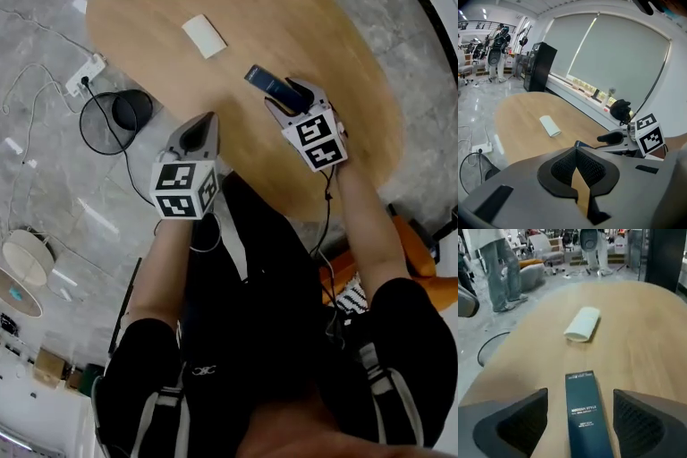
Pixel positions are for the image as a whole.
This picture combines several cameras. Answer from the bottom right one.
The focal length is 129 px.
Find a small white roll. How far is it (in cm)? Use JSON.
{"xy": [582, 323], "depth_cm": 27.2}
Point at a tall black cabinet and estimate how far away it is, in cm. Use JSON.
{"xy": [664, 241], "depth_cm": 100.3}
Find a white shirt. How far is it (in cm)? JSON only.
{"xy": [490, 232], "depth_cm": 93.7}
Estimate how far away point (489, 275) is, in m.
1.16
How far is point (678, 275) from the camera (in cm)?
116.3
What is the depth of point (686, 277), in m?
1.24
